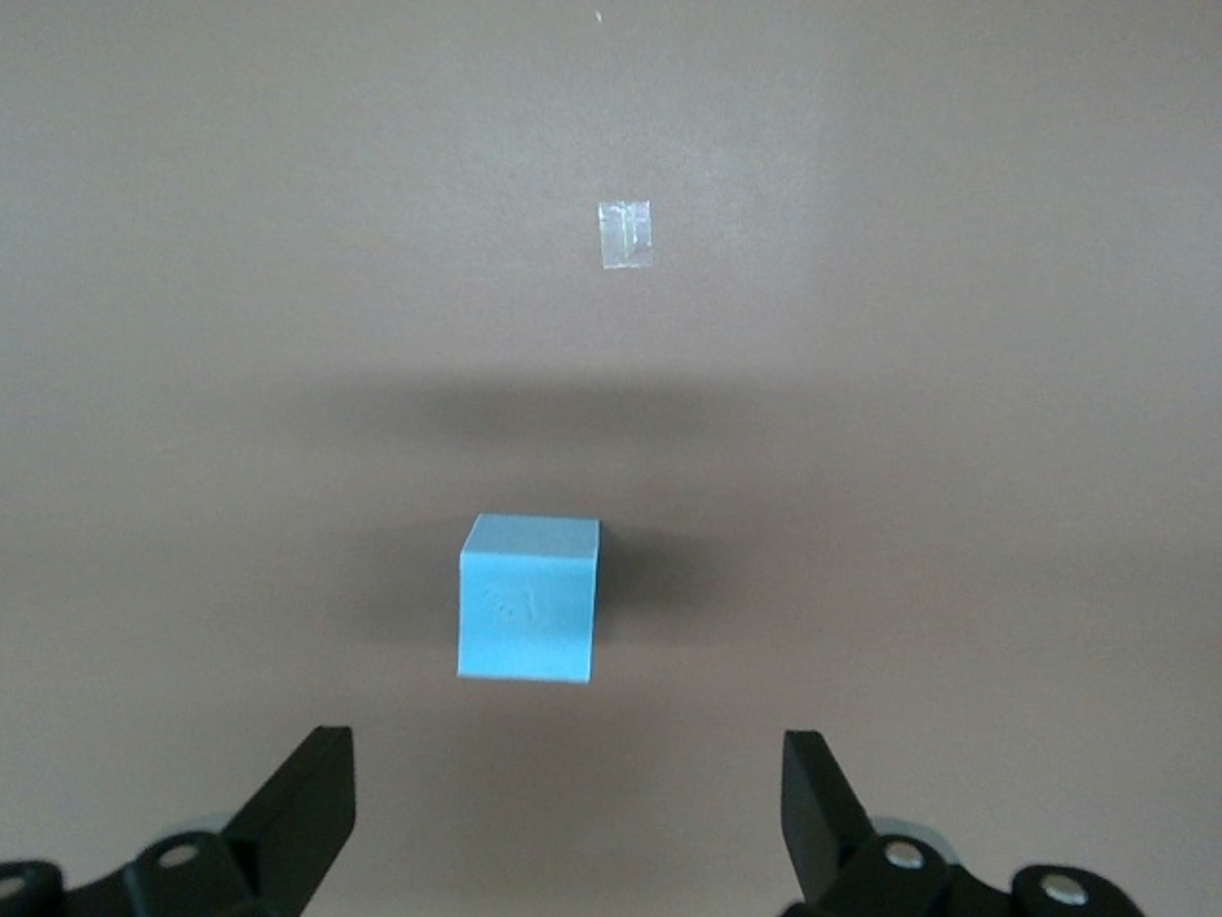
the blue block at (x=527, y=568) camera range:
0.324 m.
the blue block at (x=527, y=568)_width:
0.058 m.
